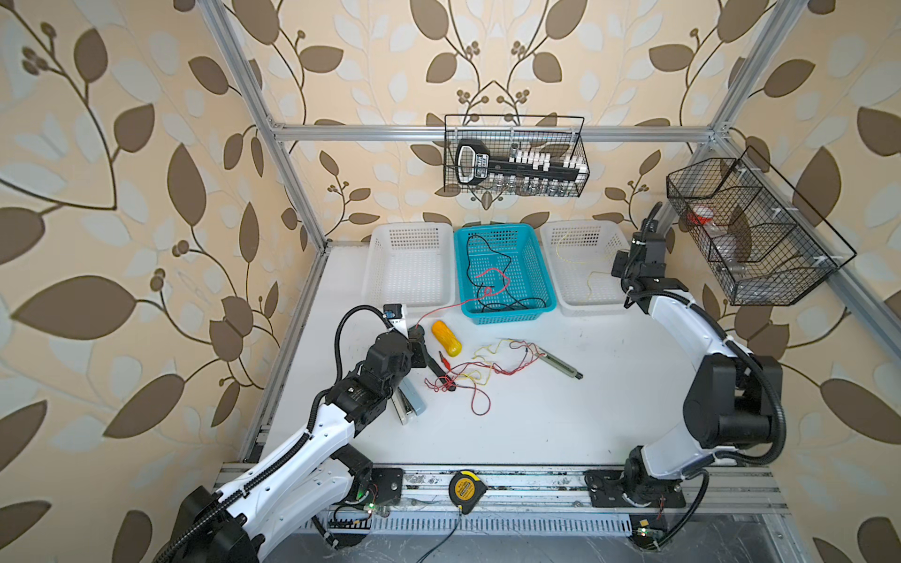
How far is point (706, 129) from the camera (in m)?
0.92
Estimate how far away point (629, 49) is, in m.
0.79
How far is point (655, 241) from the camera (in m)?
0.67
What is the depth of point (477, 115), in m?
0.91
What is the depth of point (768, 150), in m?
0.78
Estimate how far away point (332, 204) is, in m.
1.14
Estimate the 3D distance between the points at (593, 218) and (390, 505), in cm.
101.7
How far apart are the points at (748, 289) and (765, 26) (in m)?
0.59
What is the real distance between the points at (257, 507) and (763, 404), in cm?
67.3
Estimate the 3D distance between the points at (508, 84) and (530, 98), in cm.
6.8
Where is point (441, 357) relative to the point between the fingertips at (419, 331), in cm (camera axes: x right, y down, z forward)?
4.3, 9.3, 13.5
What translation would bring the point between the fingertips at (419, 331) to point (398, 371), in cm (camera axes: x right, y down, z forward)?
-1.3, 4.4, -18.9
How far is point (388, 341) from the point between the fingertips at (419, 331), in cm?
20.7
